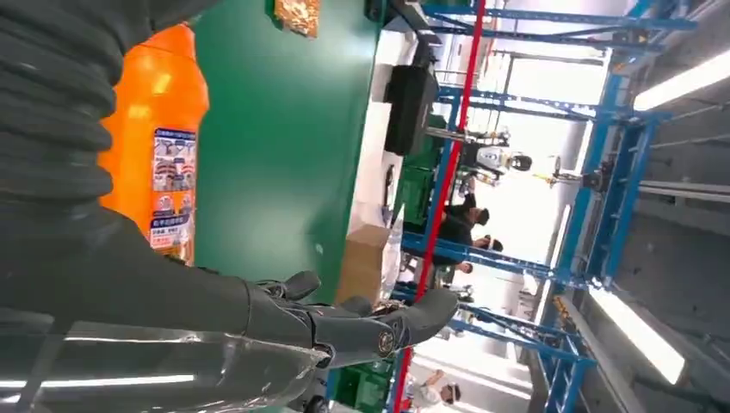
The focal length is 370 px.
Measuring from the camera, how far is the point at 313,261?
0.850 m

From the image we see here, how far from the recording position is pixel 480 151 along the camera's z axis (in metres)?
3.914

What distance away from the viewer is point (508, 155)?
3.920 meters

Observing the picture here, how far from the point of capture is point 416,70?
3.681 feet

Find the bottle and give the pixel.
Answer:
(160, 130)
